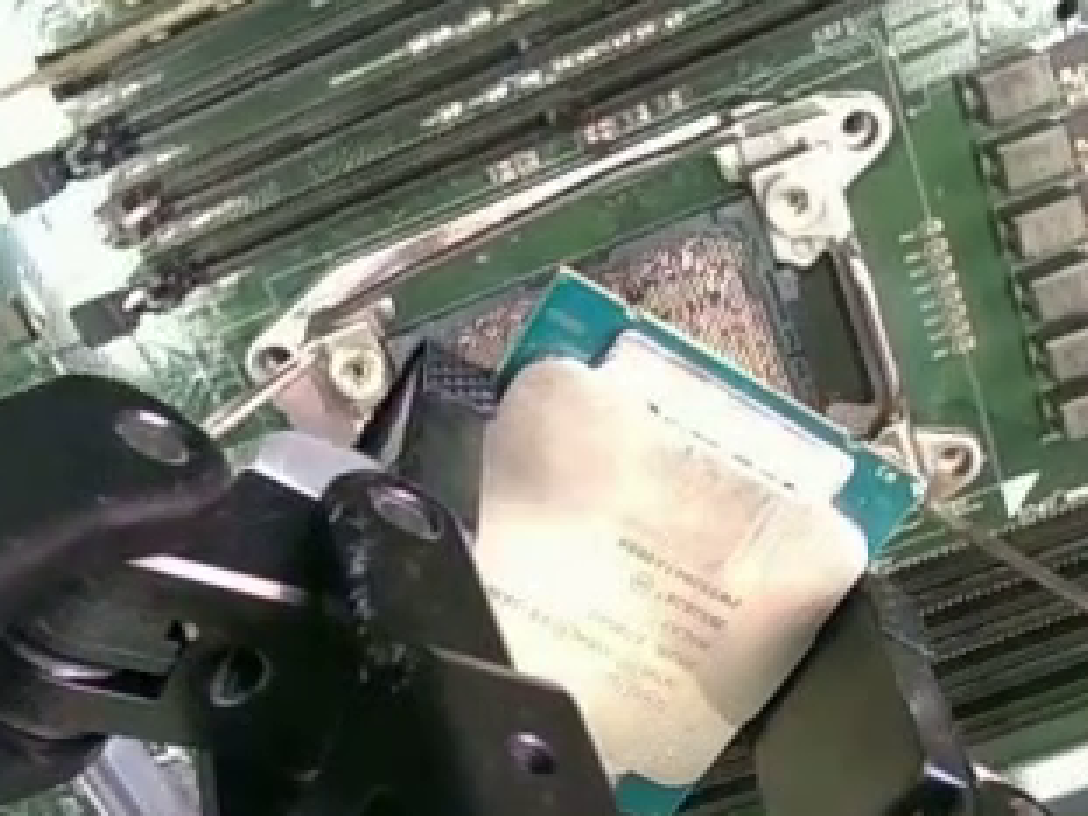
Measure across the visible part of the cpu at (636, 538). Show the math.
Actual size ≈ 4.4 cm
Edges: (486, 419), (796, 665)
Size in the image = √((796 - 486)² + (665 - 419)²) = 396 px
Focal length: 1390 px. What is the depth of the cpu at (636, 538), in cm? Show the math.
Depth = focal length · actual size / size in the image = 1390 · 4.4 / 396 = 15.4 cm
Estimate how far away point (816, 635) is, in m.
0.15
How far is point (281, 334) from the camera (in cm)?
21.5
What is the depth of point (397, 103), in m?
0.20
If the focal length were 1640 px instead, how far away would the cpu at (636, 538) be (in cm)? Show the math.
Depth = focal length · actual size / size in the image = 1640 · 4.4 / 396 = 18.2 cm
